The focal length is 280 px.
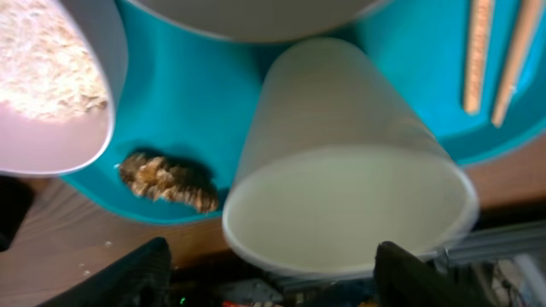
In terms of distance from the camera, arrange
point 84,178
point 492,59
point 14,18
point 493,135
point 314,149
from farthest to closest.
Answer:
point 84,178 > point 493,135 > point 492,59 > point 14,18 > point 314,149

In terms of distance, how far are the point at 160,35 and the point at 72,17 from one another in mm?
55

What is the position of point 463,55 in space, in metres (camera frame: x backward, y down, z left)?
(-0.135, -0.048, -0.093)

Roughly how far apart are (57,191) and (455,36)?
0.984ft

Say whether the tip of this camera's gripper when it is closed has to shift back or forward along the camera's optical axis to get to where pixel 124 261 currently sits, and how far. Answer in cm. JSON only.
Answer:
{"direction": "back", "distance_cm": 2.3}

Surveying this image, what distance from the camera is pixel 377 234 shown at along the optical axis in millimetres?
113

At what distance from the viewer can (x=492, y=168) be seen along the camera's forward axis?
0.634 feet

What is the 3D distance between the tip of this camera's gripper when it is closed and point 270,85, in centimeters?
6.8

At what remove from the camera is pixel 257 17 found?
0.09m

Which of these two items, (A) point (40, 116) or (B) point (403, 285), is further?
(A) point (40, 116)

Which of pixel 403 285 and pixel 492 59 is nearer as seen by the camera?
pixel 403 285

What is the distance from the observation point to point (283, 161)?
7.4 centimetres

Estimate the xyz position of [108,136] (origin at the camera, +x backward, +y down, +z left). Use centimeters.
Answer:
(-11.4, -0.8, 6.9)

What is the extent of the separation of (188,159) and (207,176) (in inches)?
0.82

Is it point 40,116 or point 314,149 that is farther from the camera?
point 40,116

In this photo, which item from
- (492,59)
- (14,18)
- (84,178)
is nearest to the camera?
(14,18)

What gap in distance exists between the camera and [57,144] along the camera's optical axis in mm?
143

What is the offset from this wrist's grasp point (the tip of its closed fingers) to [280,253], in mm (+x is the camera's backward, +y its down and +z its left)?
(-14, 6, -3)

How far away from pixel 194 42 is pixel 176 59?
14 mm

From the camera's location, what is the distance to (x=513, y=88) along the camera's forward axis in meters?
0.14

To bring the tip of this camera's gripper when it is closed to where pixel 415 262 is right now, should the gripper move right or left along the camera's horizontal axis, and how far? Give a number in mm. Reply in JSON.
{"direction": "right", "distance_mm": 40}

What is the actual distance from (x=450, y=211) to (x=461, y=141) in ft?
0.33

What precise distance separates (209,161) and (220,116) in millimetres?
42

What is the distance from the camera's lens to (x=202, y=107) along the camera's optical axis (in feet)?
0.53

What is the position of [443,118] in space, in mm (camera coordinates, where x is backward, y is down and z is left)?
(-162, -21, -100)

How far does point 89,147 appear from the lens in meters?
0.14

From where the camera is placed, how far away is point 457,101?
0.15 m
